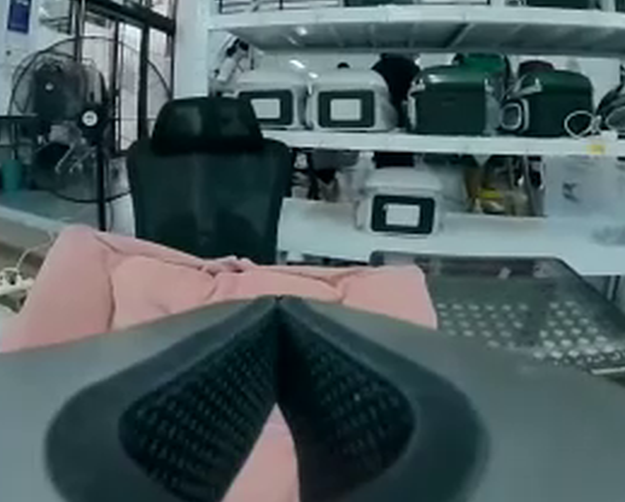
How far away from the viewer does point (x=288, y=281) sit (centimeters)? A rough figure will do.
around 59 centimeters
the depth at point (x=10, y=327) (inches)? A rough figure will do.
around 21 inches
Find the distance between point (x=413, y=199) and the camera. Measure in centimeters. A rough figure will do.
around 134 centimeters
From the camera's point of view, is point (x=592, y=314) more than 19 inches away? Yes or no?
yes
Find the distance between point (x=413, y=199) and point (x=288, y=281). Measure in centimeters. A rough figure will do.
around 89 centimeters
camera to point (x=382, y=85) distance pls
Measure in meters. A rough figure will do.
around 1.27 meters
